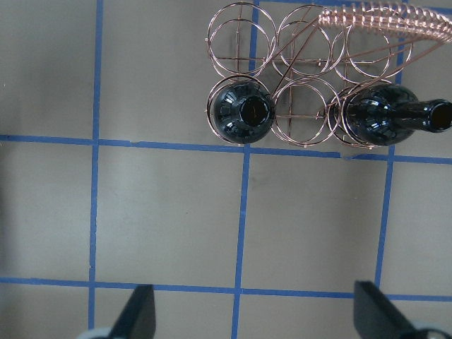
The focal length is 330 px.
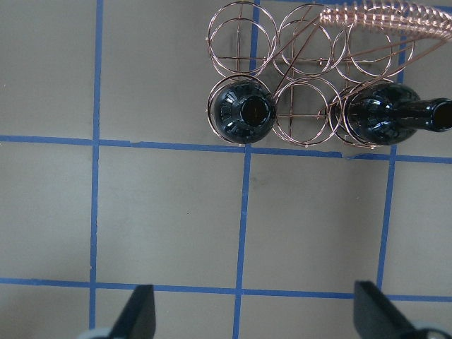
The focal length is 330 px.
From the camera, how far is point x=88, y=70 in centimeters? 51 cm
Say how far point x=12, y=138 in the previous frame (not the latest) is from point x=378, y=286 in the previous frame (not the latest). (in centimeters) 65 cm
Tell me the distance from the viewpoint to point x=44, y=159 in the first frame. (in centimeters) 52 cm
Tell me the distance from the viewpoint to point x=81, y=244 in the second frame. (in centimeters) 54 cm
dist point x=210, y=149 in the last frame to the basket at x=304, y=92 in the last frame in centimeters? 17 cm
